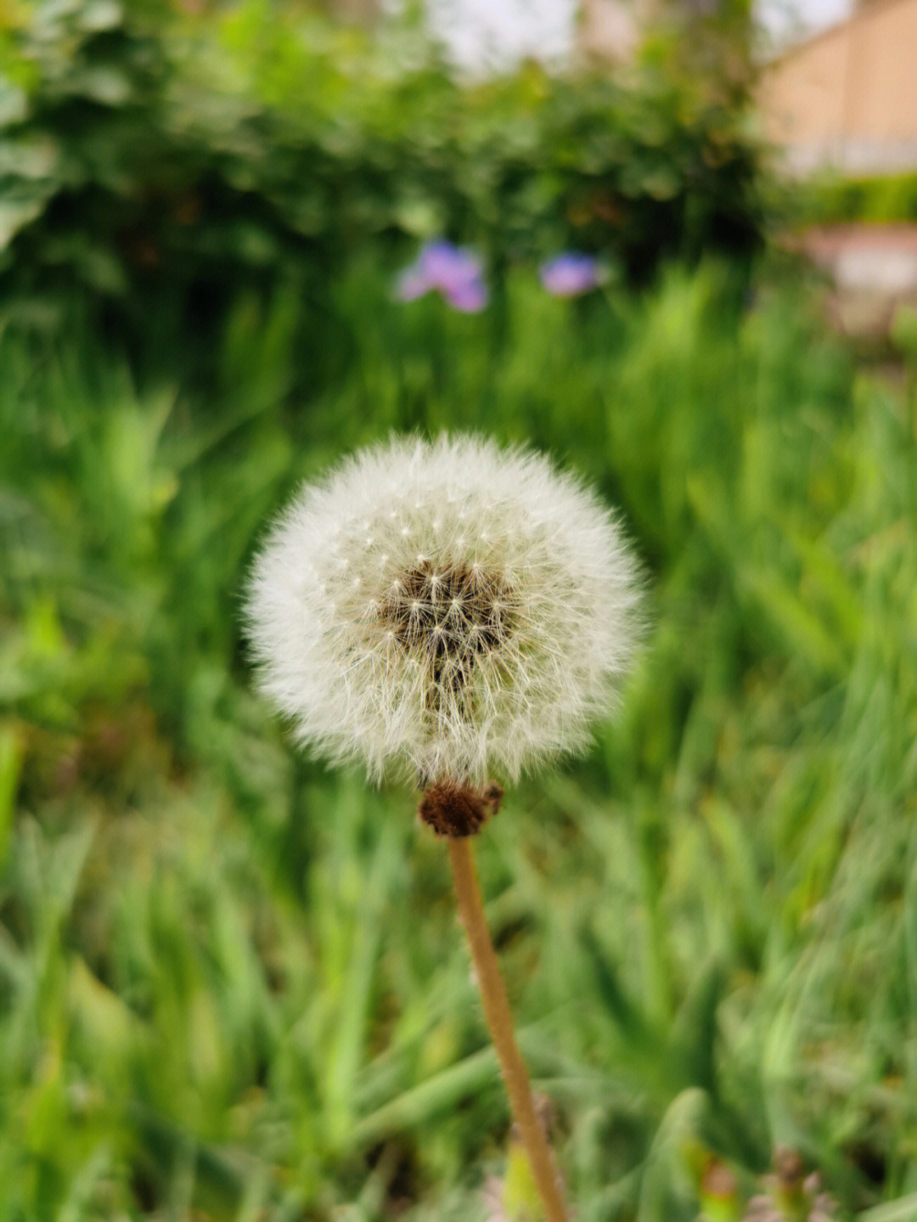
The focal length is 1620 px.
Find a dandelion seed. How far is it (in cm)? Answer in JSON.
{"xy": [460, 579], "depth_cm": 19.3}
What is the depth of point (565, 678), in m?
0.192
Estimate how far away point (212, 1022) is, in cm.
26.7
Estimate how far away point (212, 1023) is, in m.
0.266
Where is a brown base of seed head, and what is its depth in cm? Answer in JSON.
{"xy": [458, 807], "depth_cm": 17.3}
